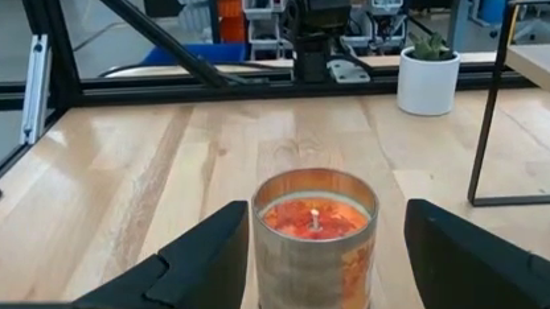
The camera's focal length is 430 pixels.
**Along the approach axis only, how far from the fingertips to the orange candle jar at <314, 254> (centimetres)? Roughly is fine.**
10 cm from the fingertips.

